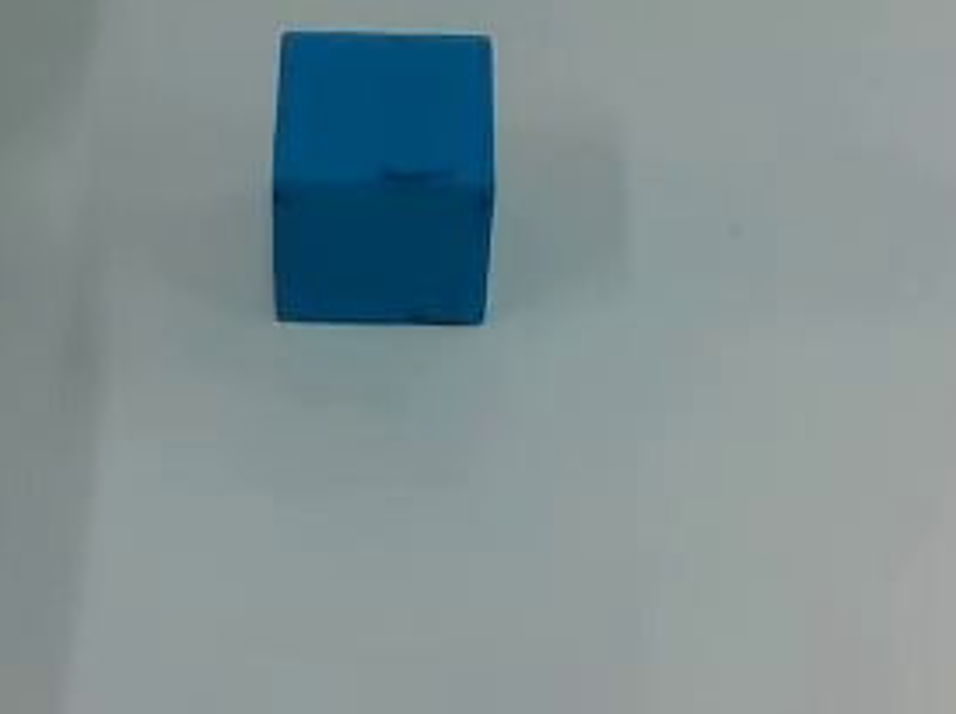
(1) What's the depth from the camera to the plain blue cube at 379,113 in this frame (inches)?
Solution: That's 18.7 inches.
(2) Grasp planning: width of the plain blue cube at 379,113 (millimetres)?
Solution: Best guess: 47 millimetres.
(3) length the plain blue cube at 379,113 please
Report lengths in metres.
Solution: Probably 0.066 metres.
